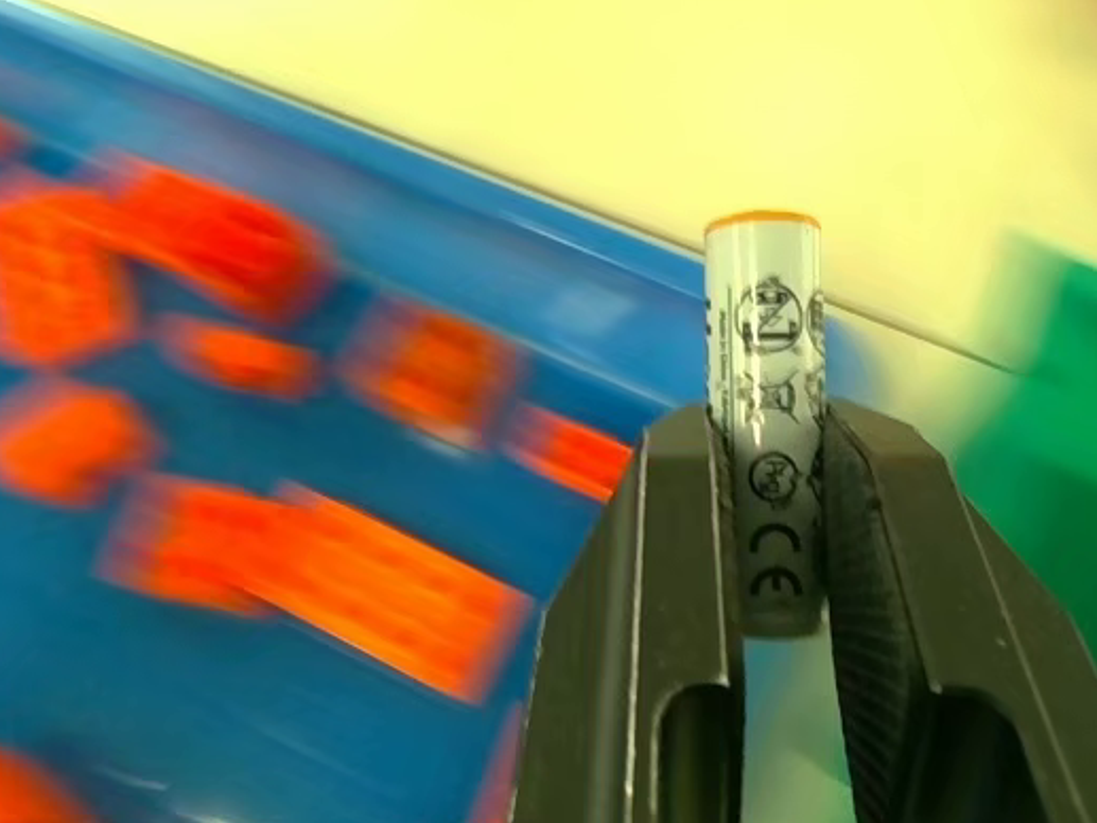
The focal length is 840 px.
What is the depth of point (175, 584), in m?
0.209
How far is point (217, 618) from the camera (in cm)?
20.5
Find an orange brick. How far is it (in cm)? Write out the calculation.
Pixel: (351, 575)
Edge pixels: (280, 542), (504, 653)
Size in the image = √((504 - 280)² + (653 - 542)²) = 250 px
Actual size ≈ 6.5 cm
Distance = focal length × actual size / size in the image = 840 × 6.5 / 250 = 21.8 cm
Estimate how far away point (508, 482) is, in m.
0.219
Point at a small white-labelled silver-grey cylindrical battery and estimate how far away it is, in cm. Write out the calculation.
Pixel: (767, 314)
Edge pixels: (762, 210), (773, 635)
Size in the image = √((773 - 762)² + (635 - 210)²) = 425 px
Actual size ≈ 4.6 cm
Distance = focal length × actual size / size in the image = 840 × 4.6 / 425 = 9.1 cm
